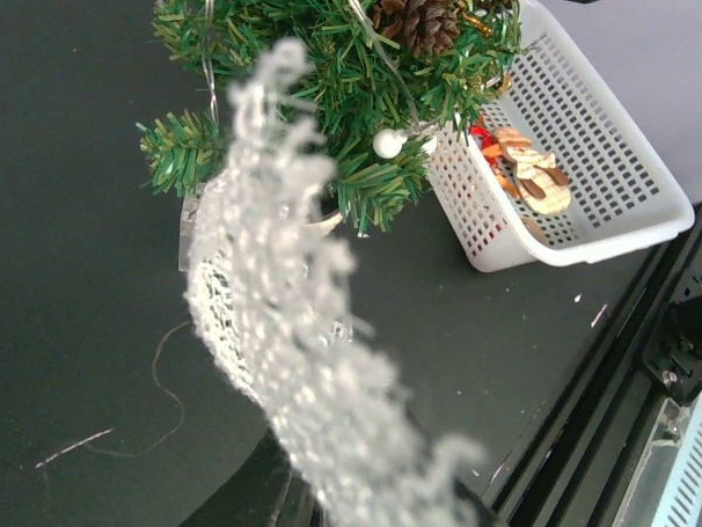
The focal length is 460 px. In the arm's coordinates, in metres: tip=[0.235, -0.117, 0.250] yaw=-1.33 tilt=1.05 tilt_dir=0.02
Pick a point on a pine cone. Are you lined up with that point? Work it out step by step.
Pine cone: at (416, 12)
Going straight down, the gripper lands at: (215, 493)
Error right in the image ≈ 0.026 m
Error up in the image ≈ 0.154 m
Image right, in the arm's axes = (cos(yaw), sin(yaw)) = (cos(-1.33), sin(-1.33)) = (0.238, -0.971)
Image up, in the arm's axes = (-sin(yaw), cos(yaw)) = (0.971, 0.238)
Move = error right × image right + error up × image up = 0.026 × (0.238, -0.971) + 0.154 × (0.971, 0.238) = (0.156, 0.011) m
Target = tip + move = (0.235, -0.117) + (0.156, 0.011) = (0.391, -0.106) m
Distance to move = √(0.156² + 0.011²) = 0.156 m
Lined up (within 0.02 m)? 0.156 ≥ 0.02, so no
